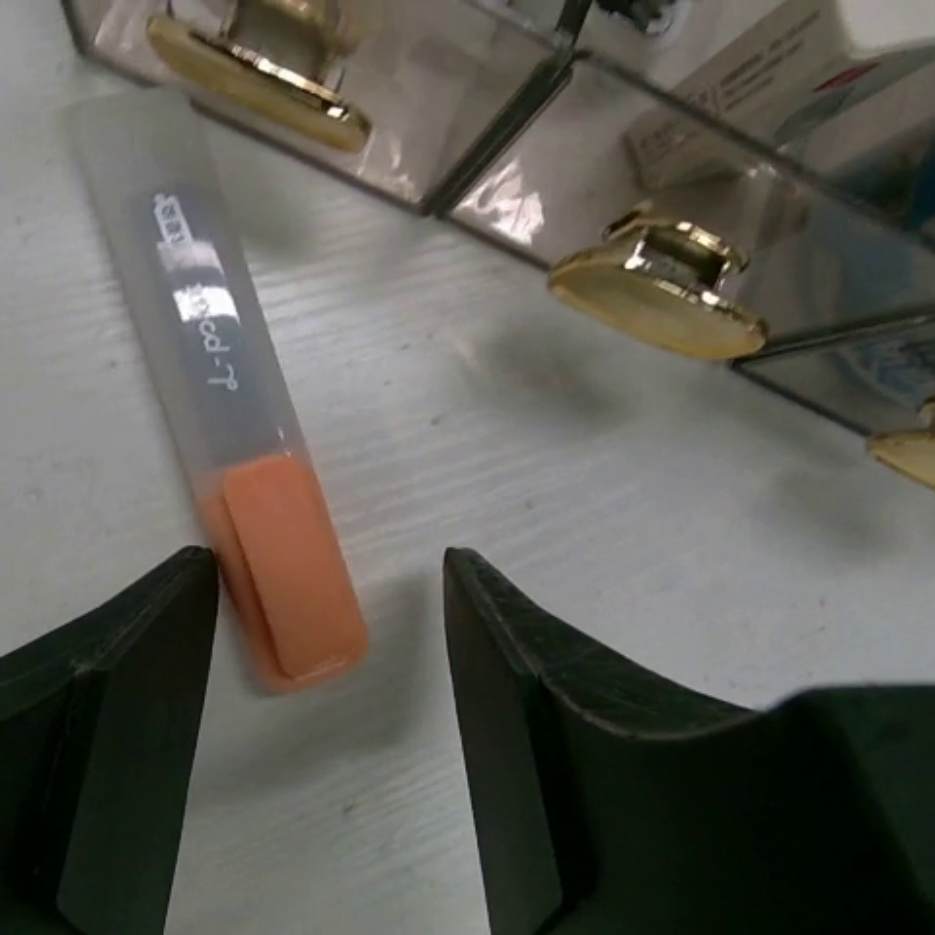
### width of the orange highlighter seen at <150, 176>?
1.0 inches

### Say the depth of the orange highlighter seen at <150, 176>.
5.8 inches

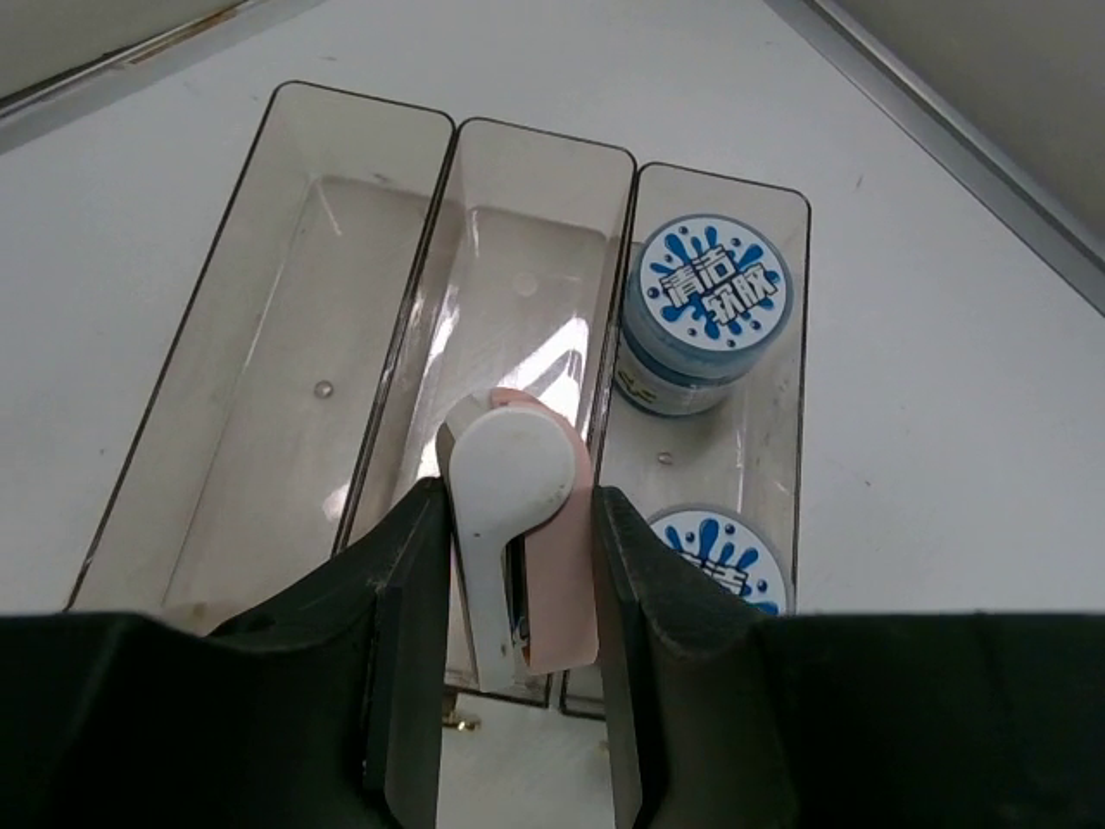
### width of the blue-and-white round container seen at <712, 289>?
2.2 inches

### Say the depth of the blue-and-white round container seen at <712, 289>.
10.3 inches

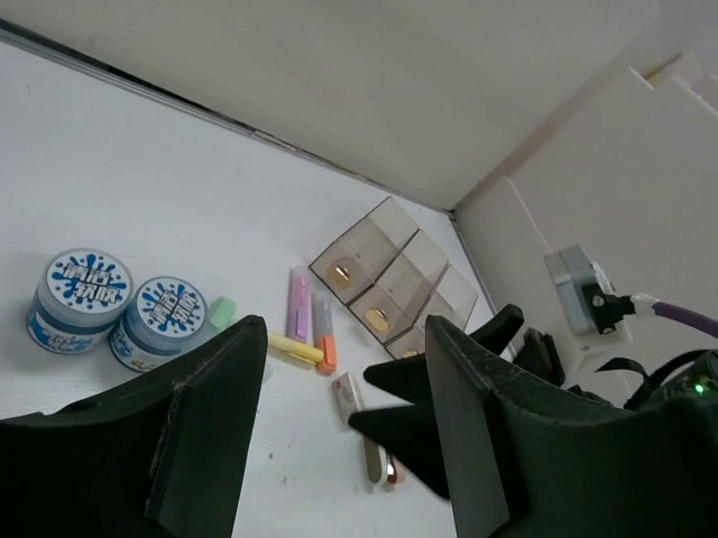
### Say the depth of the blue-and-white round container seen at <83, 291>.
13.2 inches

